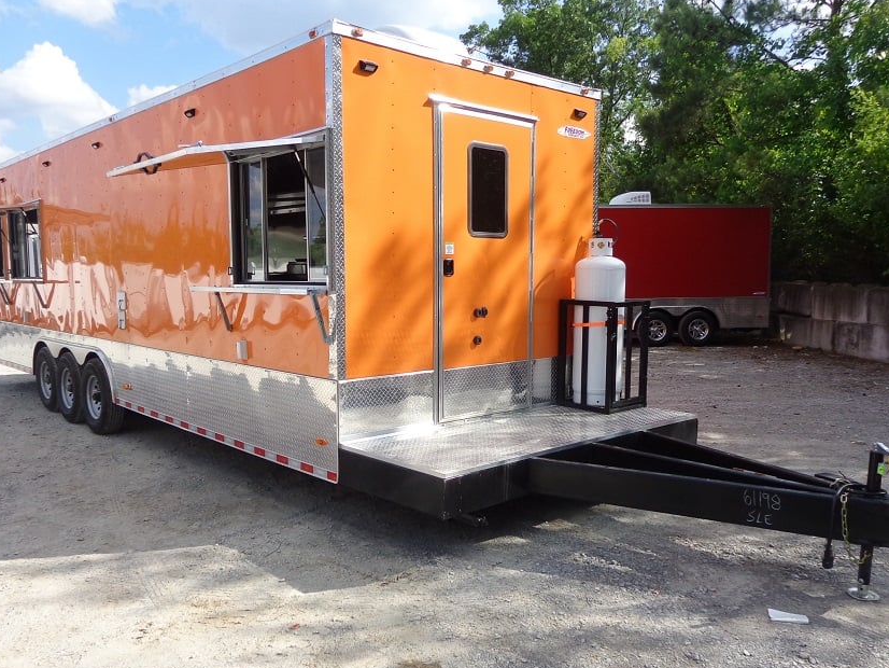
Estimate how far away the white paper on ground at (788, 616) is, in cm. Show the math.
Endpoints: (767, 614), (809, 622)
Physical size ≈ 19.4 cm
Apparent size = √((809 - 767)² + (622 - 614)²) = 43 px
Focal length ≈ 790 px
Distance = focal length × physical size / apparent size = 790 × 19.4 / 43 = 356.4 cm
